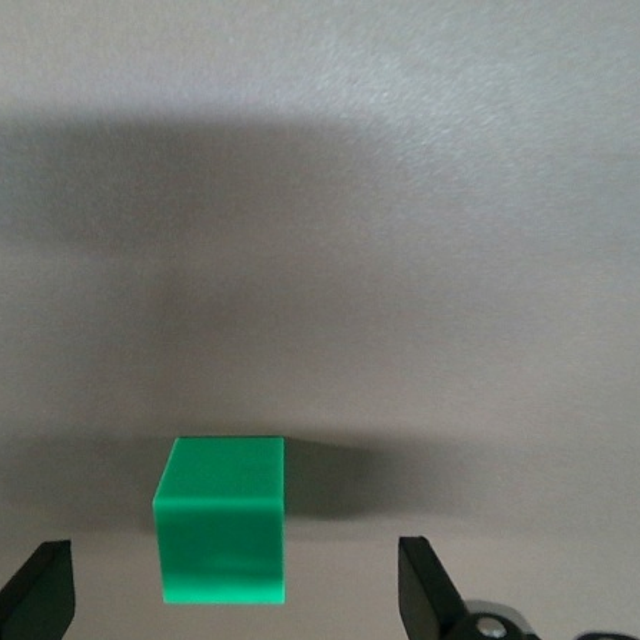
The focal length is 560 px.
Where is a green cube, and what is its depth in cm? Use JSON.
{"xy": [219, 497], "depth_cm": 14.5}
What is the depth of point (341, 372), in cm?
16.7
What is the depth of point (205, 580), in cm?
15.1
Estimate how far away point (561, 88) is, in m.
0.139
